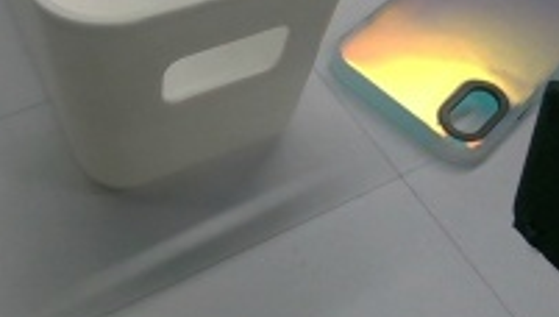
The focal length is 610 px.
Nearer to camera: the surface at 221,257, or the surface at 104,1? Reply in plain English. Weighing the surface at 221,257 against the surface at 104,1 for camera distance, the nearer is the surface at 221,257.
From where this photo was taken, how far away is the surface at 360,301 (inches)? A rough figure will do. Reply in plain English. The depth of the surface at 360,301 is 8in.
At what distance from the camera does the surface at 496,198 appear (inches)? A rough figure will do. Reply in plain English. From the viewpoint of this photo, the surface at 496,198 is 10in away.
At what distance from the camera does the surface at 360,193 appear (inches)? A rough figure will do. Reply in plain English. The estimated depth of the surface at 360,193 from the camera is 9in.
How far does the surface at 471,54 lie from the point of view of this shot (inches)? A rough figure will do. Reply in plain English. The surface at 471,54 lies at roughly 11in from the camera.
